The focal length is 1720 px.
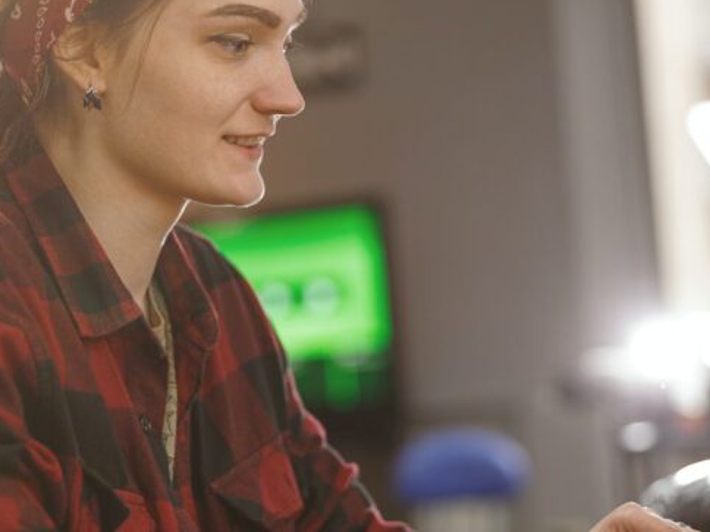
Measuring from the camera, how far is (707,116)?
15.2 feet

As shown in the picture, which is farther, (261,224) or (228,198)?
(261,224)

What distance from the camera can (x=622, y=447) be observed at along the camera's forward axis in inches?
185

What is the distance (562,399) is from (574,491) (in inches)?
14.0

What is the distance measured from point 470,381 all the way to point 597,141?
3.27 ft

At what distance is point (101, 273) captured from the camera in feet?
4.29

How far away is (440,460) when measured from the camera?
566 centimetres

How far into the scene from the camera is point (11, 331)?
113 cm

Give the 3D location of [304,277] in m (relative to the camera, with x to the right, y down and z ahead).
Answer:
(-0.19, 0.04, 6.44)

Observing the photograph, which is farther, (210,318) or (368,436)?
(368,436)

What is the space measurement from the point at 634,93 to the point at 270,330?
5.06m

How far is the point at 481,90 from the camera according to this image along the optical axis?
628 cm

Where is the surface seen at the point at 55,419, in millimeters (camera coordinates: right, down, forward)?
(-202, 104, 1162)

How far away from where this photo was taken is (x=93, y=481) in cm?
119

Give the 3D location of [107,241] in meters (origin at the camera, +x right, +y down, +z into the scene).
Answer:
(-0.20, -0.02, 1.41)

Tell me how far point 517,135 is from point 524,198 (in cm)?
23

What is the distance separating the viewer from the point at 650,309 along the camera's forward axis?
637 centimetres

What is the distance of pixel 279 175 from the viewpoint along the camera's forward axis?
6.65 metres

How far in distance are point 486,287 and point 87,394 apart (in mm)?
5080

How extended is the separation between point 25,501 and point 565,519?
5137mm
